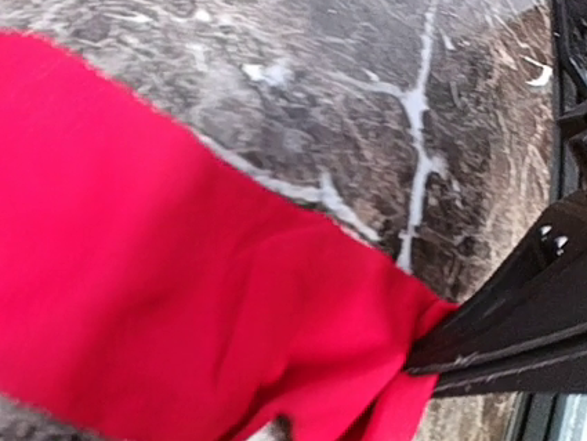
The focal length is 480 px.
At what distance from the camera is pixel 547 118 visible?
27.4 cm

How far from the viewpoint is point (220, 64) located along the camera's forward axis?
5.50 inches

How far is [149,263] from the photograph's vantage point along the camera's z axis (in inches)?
4.34

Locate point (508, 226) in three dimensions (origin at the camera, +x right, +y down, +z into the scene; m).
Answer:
(0.104, 0.001, 0.214)

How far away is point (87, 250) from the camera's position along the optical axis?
103 mm

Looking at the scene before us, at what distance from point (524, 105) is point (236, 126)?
0.648ft

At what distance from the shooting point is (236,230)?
0.416ft

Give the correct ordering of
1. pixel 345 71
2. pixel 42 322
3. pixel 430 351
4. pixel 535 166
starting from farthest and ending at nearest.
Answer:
pixel 535 166
pixel 345 71
pixel 430 351
pixel 42 322

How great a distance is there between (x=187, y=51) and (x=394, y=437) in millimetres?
131

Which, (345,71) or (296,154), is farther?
(345,71)

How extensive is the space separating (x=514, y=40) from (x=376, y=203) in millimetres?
194

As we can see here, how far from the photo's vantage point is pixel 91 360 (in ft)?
0.326

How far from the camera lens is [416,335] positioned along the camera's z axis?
15.0 cm

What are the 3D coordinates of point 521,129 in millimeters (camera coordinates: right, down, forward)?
(129, -53, 245)

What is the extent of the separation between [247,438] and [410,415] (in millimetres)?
53

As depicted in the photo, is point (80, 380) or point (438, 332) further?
point (438, 332)

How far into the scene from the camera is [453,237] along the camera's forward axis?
0.186 meters

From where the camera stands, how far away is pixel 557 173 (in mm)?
264

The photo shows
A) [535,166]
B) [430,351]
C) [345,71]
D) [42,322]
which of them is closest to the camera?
[42,322]

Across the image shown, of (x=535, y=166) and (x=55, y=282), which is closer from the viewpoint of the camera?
(x=55, y=282)

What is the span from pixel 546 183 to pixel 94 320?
24.8 cm

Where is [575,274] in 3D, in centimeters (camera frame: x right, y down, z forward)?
(7.1, 1.2, 10.4)

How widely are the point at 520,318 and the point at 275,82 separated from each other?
0.337 feet
